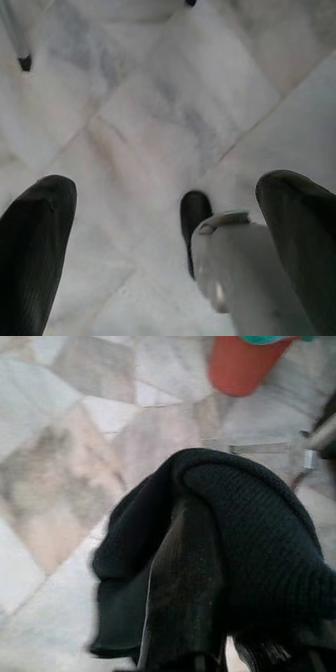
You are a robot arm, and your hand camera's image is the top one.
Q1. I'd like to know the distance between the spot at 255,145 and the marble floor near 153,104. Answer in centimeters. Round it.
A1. 24 cm

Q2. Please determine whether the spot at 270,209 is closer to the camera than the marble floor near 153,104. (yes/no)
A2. yes

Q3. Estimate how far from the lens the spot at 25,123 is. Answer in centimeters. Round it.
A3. 63 cm

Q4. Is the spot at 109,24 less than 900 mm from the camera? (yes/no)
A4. yes

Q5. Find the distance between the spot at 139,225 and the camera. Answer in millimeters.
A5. 620 mm

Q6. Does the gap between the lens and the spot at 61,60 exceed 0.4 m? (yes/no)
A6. yes

